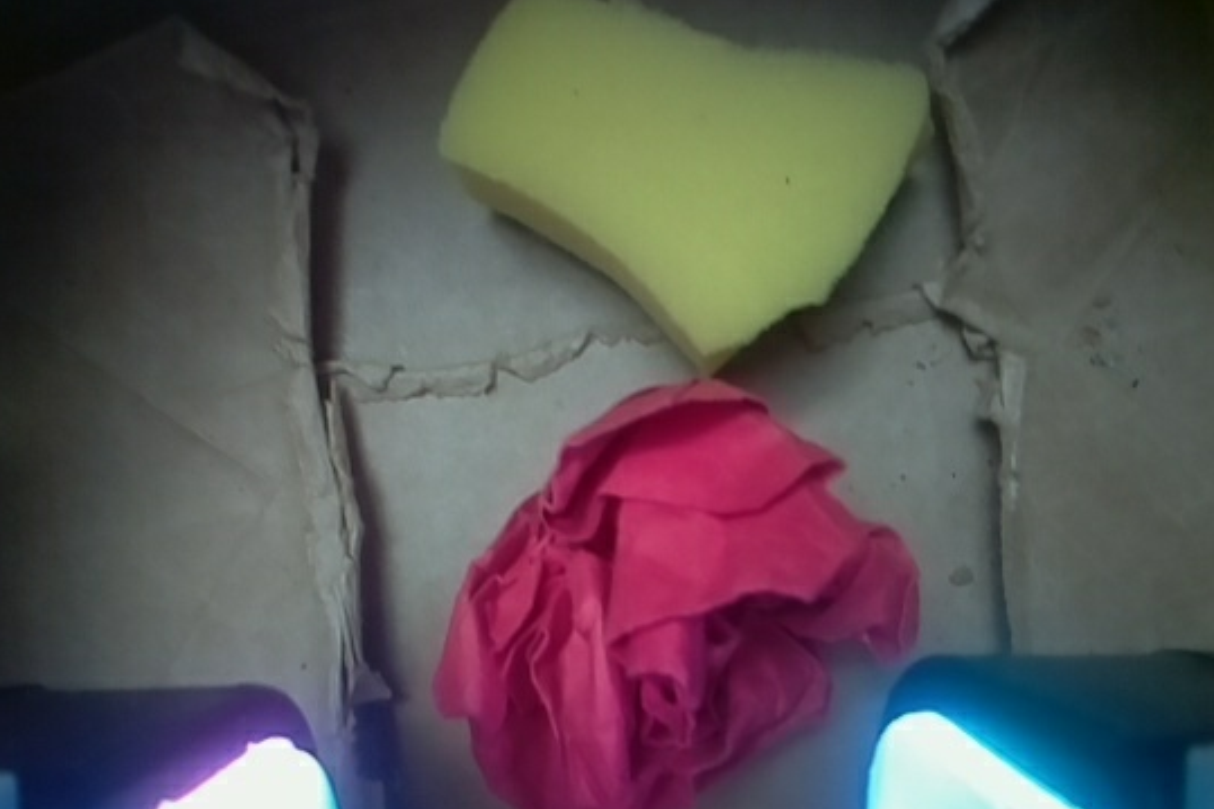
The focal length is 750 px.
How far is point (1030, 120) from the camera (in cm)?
10.7
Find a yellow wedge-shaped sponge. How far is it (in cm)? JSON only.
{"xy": [685, 154], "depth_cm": 8.9}
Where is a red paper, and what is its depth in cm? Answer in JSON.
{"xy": [661, 607], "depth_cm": 7.4}
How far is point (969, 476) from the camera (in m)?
0.113
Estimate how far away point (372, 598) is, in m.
0.119
